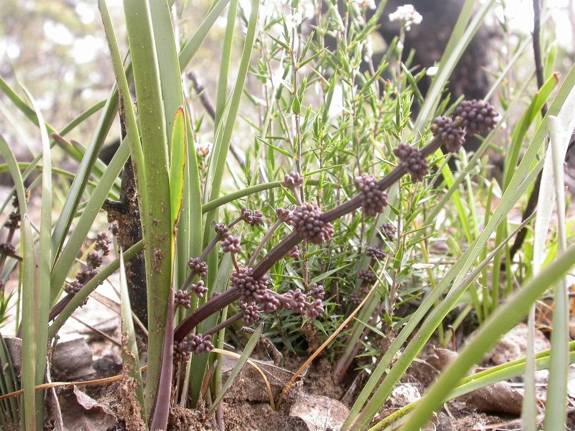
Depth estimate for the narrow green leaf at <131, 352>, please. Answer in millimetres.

approximately 244 mm

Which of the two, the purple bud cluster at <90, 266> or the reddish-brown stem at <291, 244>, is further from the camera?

the purple bud cluster

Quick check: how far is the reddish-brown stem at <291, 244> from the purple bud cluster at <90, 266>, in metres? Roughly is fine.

approximately 0.16 m

